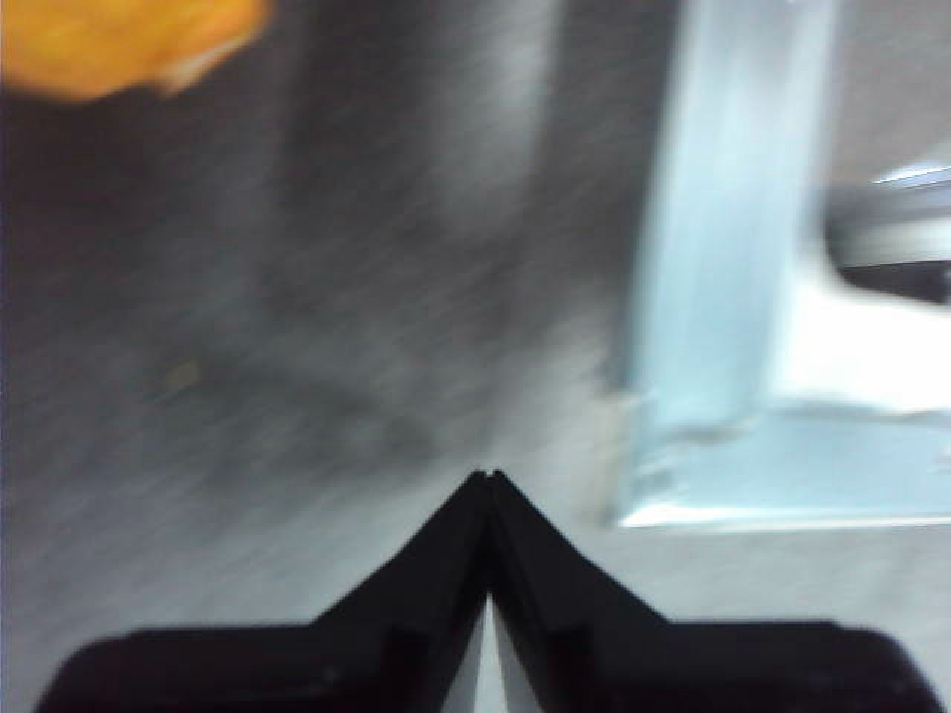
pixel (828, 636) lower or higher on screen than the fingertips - Lower.
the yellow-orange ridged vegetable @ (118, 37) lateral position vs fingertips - Left: 4.5 cm.
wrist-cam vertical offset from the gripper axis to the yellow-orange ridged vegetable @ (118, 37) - Up: 7.8 cm.
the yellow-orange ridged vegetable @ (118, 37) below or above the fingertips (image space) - Above.
